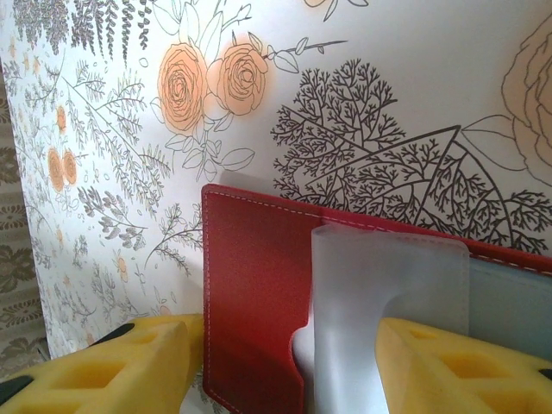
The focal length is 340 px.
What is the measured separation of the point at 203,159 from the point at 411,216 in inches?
3.73

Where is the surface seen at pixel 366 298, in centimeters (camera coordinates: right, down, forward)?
(2.5, 2.7, 9.8)

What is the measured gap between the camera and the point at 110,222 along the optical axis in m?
0.23

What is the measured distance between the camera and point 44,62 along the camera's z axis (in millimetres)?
276

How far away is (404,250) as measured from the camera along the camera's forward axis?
89mm

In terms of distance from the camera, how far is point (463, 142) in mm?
81

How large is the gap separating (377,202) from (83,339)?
0.35 m

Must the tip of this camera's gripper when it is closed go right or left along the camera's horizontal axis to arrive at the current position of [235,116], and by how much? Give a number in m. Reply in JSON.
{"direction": "left", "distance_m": 0.018}

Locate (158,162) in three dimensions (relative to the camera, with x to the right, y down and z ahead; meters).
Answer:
(-0.064, -0.023, 0.178)

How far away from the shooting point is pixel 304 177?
0.12 metres

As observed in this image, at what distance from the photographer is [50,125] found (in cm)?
29.2

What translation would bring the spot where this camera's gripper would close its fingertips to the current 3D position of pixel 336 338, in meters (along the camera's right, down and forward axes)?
(0.017, 0.006, 0.012)

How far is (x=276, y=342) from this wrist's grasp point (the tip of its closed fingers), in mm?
38

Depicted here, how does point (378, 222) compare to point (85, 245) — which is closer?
point (378, 222)

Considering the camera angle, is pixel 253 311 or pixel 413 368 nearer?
pixel 413 368

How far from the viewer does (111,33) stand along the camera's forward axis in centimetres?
19.0

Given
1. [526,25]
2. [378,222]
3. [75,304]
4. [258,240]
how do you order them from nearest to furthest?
[526,25]
[378,222]
[258,240]
[75,304]

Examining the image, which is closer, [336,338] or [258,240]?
[336,338]

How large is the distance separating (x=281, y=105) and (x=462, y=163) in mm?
61

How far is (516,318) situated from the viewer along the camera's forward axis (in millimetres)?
76

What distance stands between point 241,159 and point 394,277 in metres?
0.07

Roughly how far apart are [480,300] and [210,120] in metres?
0.12

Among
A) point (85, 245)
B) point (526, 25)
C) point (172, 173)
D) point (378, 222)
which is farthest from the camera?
point (85, 245)

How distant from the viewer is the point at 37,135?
324 mm

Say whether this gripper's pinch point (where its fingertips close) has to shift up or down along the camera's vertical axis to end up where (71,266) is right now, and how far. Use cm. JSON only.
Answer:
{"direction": "down", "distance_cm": 2.2}

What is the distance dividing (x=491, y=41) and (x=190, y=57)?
116 millimetres

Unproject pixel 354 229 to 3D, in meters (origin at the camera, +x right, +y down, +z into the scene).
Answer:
(0.022, 0.007, 0.100)
